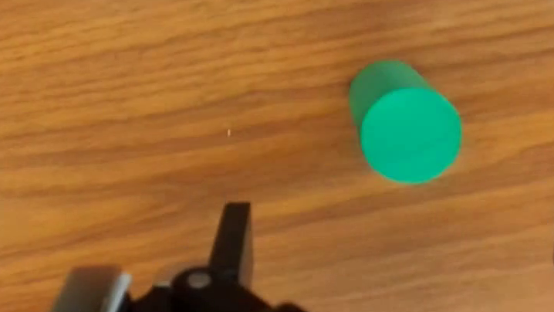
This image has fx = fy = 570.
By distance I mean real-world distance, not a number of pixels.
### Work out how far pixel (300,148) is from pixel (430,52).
That's roughly 6.5cm.

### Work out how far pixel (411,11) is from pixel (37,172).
That's roughly 17.1cm.

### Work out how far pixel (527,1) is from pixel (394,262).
That's roughly 12.1cm.

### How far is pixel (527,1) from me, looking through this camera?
About 21.0cm from the camera.

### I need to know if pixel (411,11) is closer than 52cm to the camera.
yes

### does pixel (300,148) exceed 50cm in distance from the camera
no

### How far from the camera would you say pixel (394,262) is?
24.9cm or so.

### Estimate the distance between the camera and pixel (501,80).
I'd estimate 22.0cm.

